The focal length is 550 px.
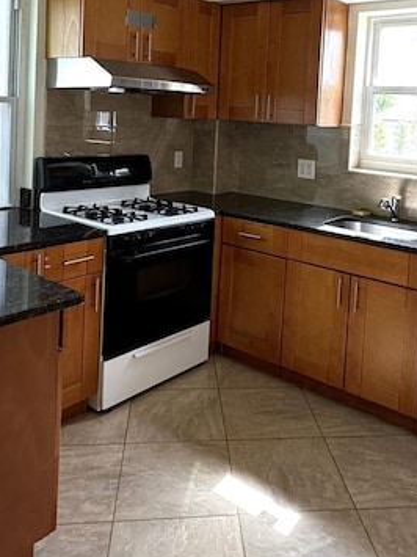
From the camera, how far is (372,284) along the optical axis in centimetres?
282

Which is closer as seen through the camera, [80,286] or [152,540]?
[152,540]

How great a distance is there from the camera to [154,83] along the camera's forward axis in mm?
2795

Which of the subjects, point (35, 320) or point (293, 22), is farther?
point (293, 22)

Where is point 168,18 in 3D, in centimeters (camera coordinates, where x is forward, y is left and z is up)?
(303, 24, 156)

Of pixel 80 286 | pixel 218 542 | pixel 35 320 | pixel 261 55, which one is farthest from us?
pixel 261 55

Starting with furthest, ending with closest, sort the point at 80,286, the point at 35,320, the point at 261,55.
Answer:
the point at 261,55
the point at 80,286
the point at 35,320

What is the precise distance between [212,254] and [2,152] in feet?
4.36

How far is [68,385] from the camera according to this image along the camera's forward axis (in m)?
2.80

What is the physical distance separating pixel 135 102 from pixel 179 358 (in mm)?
1589

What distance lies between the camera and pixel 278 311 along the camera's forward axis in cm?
326

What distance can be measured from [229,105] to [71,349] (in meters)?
1.75

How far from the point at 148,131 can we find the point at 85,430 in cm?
181

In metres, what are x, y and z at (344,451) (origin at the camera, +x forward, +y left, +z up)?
(2.77, -0.64, -0.74)

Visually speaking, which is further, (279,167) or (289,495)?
(279,167)

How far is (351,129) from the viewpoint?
10.9 ft

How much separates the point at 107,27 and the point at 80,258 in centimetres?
122

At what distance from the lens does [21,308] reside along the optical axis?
1.66 metres

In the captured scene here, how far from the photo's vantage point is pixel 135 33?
289 centimetres

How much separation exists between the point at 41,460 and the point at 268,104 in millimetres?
2249

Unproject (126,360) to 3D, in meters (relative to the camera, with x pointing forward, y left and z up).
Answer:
(3.01, 0.40, -0.36)

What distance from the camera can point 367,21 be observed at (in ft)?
10.3

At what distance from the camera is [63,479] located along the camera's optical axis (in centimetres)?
256
